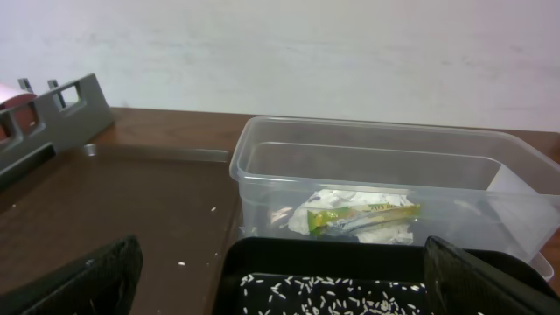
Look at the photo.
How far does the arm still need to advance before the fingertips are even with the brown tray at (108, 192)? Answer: approx. 24.8 cm
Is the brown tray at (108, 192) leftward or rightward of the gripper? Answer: left
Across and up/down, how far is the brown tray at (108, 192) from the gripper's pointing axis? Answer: 22.7 cm left and 12.9 cm down
